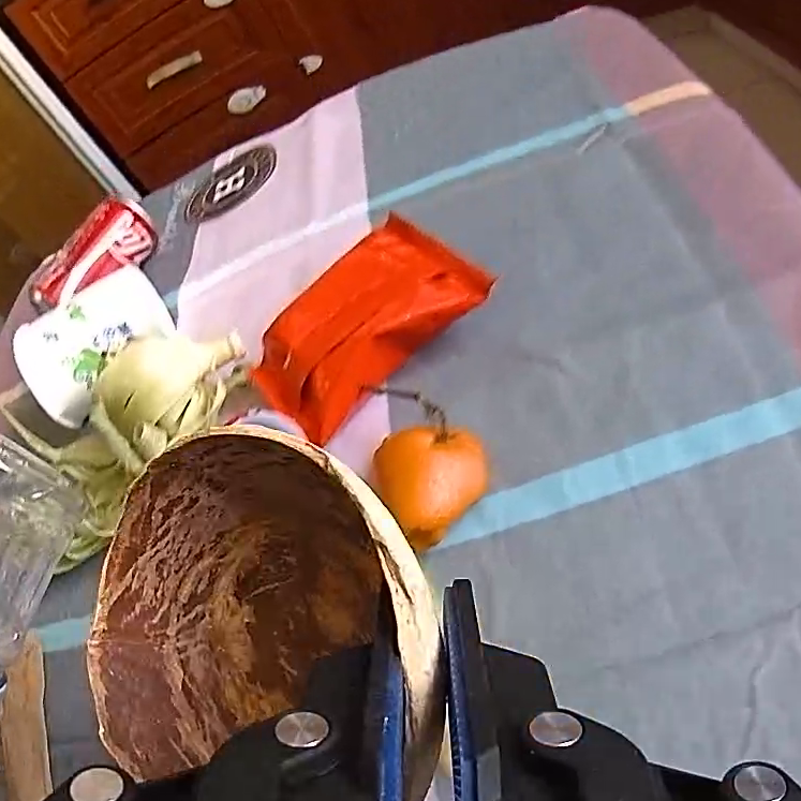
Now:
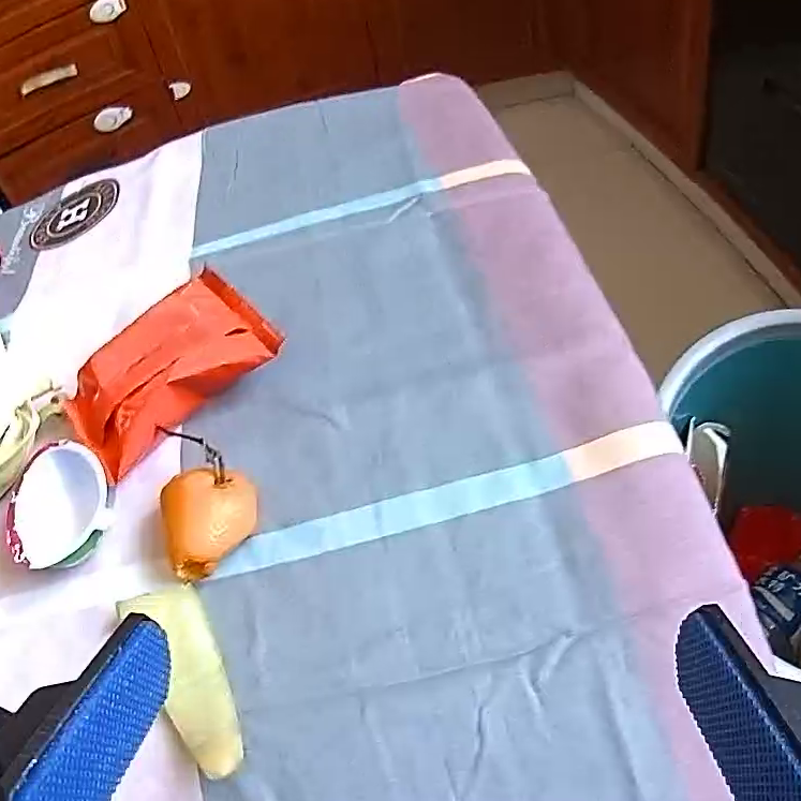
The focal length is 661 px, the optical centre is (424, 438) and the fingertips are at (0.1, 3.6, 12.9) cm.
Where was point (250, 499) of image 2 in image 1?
[478, 455]
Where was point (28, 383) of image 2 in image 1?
[206, 353]
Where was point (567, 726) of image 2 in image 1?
out of view
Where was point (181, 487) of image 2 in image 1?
[398, 448]
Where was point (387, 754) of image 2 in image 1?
[649, 731]
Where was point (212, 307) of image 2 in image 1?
[406, 254]
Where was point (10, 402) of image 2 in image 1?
[188, 376]
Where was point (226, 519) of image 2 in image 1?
[454, 479]
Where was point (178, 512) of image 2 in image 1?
[397, 476]
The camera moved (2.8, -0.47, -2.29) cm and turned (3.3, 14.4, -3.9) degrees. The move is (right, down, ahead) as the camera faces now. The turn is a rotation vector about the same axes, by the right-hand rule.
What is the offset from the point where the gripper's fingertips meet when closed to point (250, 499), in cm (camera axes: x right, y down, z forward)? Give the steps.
Same point in image 1: (478, 455)
Lens distortion: too large to triangulate
Depth by eye ≈ 25.0 cm
Right of the camera ≈ -6.8 cm
Down from the camera ≈ 2.4 cm
Offset = (right, down, depth) − fingertips = (-6.8, 2.4, 25.0) − (0.1, 3.6, 12.9) = (-6.9, -1.2, 12.1) cm
Between the fingers? no
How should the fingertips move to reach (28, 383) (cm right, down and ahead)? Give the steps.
Same point in image 1: (206, 353)
Lens distortion: too large to triangulate
Depth by eye ≈ 27.5 cm
Right of the camera ≈ -19.0 cm
Down from the camera ≈ -2.6 cm
Offset = (right, down, depth) − fingertips = (-19.0, -2.6, 27.5) − (0.1, 3.6, 12.9) = (-19.1, -6.2, 14.6) cm
Between the fingers? no
